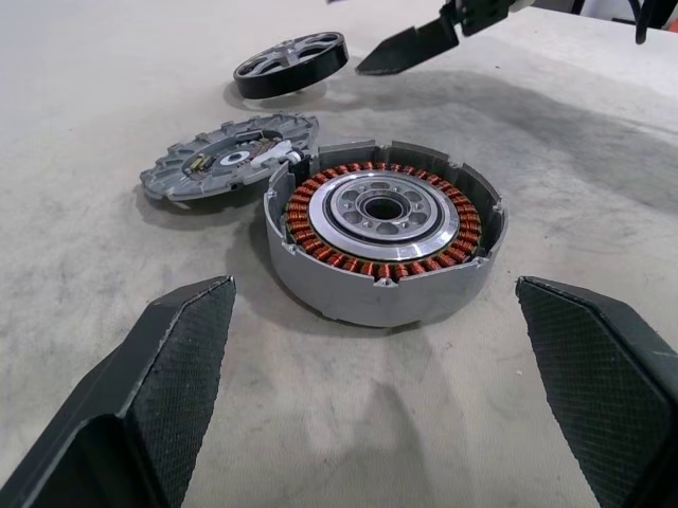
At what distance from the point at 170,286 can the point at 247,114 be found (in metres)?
0.148

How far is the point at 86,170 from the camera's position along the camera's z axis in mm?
202

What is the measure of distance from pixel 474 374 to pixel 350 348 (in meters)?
0.038

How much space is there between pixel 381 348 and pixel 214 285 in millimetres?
61

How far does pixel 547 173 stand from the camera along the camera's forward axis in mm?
216

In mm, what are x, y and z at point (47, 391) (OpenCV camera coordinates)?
(-81, 37, 115)

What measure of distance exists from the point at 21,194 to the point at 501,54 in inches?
14.31

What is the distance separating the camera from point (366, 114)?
0.261 m

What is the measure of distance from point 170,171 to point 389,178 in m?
0.099

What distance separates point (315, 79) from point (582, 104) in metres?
0.185

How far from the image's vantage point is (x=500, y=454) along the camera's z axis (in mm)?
107

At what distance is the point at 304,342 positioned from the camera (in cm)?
13.2

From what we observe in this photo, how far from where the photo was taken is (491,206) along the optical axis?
0.157 metres

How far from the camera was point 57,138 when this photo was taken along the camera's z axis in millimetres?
225

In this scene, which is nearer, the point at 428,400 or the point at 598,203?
the point at 428,400

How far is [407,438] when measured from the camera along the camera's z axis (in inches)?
4.32

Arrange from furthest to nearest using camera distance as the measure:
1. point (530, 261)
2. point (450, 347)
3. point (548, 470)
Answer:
point (530, 261)
point (450, 347)
point (548, 470)

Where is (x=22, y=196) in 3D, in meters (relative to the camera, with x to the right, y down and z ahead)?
(-0.141, -0.028, 0.185)

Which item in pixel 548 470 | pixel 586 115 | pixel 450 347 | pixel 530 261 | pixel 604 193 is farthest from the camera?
pixel 586 115

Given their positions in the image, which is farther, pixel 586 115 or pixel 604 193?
pixel 586 115

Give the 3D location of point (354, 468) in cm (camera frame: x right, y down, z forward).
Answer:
(0.4, 5.2, 10.3)

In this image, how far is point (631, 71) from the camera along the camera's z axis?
33.8cm

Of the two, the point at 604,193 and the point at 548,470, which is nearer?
the point at 548,470
